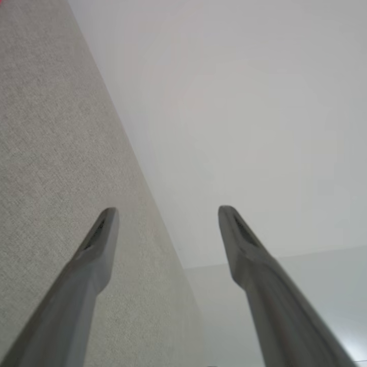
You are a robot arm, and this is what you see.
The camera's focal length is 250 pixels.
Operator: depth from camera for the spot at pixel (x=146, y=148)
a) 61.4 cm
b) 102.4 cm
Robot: a) 61.4 cm
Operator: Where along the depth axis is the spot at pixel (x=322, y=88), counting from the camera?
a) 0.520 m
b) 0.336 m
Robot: a) 0.520 m
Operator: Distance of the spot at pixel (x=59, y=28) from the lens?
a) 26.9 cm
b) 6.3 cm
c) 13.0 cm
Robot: a) 26.9 cm
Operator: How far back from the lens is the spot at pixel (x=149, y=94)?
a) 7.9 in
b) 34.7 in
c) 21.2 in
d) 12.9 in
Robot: c) 21.2 in
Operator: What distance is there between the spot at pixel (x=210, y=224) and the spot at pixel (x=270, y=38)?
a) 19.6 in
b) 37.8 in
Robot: a) 19.6 in
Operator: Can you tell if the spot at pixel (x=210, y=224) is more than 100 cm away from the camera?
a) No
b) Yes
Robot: a) No
